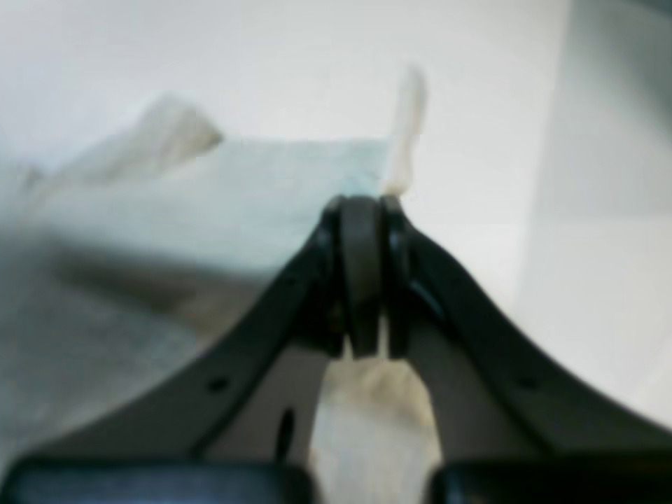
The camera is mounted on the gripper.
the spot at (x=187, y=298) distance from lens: 0.207 m.
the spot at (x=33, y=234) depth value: 0.205 m.
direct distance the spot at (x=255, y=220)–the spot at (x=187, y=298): 0.053 m.
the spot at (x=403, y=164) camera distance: 0.260 m.
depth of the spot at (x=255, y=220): 0.217 m.
